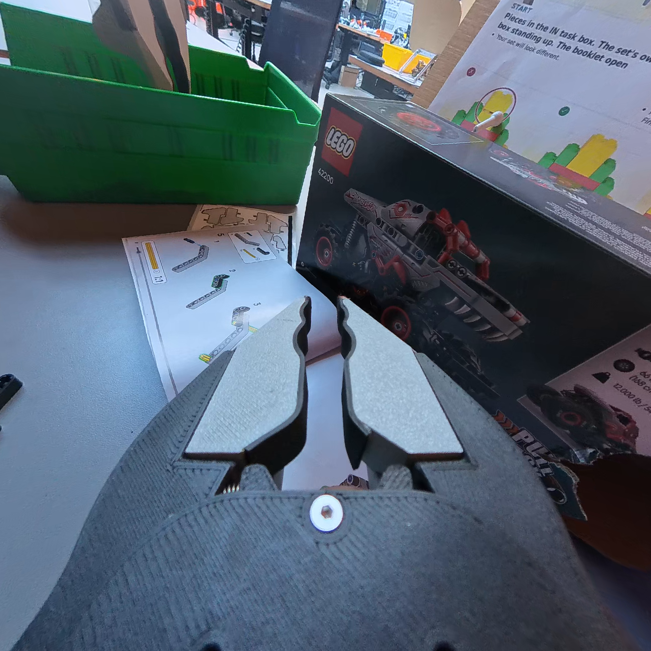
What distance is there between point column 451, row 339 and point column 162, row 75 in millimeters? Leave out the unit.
353
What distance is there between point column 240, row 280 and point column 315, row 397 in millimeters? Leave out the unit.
122
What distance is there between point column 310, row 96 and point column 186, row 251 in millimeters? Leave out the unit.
1364
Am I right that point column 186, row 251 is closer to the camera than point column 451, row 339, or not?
no
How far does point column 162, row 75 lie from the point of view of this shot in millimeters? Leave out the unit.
261
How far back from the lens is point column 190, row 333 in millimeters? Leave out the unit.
182
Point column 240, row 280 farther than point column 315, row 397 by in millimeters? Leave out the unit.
50
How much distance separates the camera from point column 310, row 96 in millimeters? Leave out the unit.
1223
